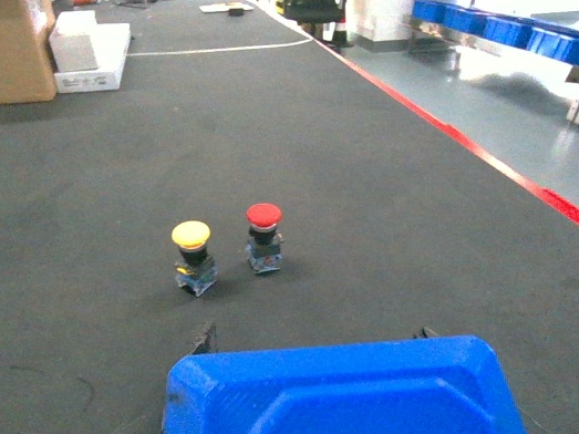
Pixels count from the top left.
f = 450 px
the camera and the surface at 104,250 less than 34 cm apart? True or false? False
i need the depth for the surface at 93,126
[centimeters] 89.9 cm
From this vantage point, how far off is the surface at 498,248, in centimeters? 58.5 cm
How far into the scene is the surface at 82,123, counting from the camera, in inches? 36.0 in
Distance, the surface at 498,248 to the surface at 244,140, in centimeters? 48.5 cm
